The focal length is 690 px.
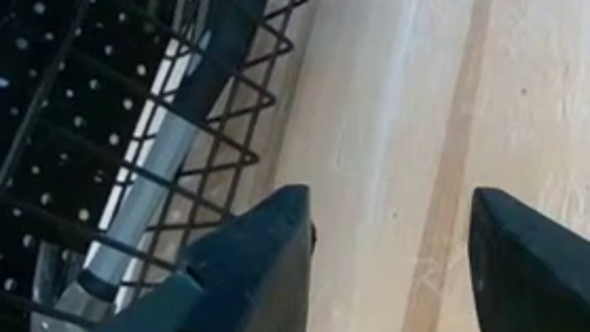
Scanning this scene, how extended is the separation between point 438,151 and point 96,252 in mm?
173

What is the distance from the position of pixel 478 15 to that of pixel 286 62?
0.13m

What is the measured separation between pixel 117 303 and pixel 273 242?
27.2 cm

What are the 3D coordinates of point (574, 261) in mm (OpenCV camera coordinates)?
(32, 11, 78)

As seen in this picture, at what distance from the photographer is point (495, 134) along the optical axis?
0.28m

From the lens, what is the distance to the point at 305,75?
38.1 cm

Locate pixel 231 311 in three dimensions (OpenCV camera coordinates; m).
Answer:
(-0.006, 0.014, 0.069)

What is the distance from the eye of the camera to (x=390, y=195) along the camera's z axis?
0.993ft

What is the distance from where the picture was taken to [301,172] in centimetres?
35.0

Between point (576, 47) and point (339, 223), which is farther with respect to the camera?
point (339, 223)

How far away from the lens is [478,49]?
0.993ft

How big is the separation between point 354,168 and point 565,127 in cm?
10.2

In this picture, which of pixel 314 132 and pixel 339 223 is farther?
pixel 314 132

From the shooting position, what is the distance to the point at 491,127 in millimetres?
281

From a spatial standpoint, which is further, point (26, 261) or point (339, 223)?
point (26, 261)

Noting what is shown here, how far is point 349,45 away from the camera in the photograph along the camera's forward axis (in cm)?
36.6

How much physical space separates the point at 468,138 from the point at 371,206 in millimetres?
53

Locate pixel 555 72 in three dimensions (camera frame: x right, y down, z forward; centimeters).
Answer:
(10.4, -3.7, 27.0)

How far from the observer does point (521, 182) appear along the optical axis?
26.1 cm

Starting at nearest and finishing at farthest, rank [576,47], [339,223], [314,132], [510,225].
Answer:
[510,225] → [576,47] → [339,223] → [314,132]

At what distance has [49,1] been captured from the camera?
40.9 centimetres

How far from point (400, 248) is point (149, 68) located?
0.754 feet

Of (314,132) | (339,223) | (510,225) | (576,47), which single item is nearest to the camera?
(510,225)
